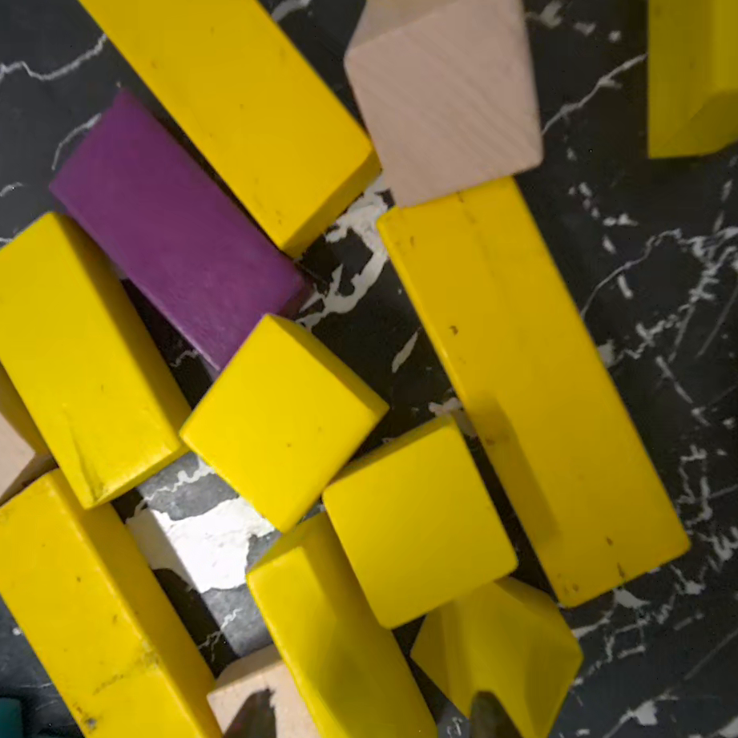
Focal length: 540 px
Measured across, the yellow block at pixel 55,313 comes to 1.3 in.
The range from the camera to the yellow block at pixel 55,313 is 5.0 in.
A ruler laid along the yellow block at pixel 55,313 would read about 2.4 in.
